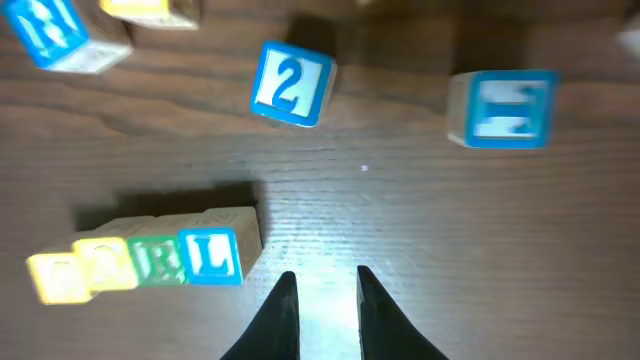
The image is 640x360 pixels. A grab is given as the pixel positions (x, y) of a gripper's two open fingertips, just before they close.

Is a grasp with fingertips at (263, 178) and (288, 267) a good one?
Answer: No

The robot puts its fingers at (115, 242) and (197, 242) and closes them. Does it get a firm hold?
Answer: No

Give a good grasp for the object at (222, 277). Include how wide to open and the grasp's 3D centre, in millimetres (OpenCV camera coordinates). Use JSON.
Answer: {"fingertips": [[133, 184], [175, 296]], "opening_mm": 73, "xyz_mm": [-94, 38, 189]}

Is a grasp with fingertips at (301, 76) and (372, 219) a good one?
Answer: No

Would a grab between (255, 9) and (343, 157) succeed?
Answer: Yes

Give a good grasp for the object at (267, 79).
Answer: [[247, 71], [352, 101]]

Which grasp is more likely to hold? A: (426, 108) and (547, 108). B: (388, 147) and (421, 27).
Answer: A

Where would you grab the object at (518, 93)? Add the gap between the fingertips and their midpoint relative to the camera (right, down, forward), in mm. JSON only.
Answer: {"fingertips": [[475, 178], [491, 30]], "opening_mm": 67, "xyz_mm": [76, -32, 148]}

